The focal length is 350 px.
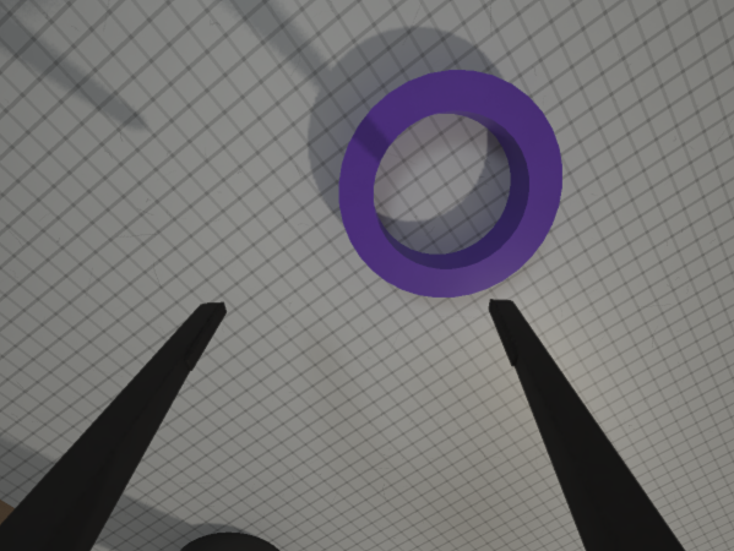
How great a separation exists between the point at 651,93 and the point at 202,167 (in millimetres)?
235

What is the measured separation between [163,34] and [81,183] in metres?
0.086

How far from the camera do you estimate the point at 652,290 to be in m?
0.213

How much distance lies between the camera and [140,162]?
0.608ft

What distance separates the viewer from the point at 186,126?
7.04 inches

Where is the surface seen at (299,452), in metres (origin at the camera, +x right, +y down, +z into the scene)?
(-0.046, 0.124, 0.260)

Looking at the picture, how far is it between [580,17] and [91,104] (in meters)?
0.238

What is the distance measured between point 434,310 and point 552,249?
0.078 m

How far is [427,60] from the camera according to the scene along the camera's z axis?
6.54 inches

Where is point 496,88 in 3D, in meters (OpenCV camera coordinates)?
(0.058, -0.082, 0.149)

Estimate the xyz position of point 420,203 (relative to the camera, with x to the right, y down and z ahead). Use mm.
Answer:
(31, -40, 193)

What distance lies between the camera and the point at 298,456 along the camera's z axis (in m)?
0.261

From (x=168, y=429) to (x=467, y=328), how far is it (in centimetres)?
20.9

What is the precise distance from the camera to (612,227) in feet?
0.647

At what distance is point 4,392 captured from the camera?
23.8 centimetres

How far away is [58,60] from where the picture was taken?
0.168 meters

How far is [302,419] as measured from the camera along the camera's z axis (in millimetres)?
249
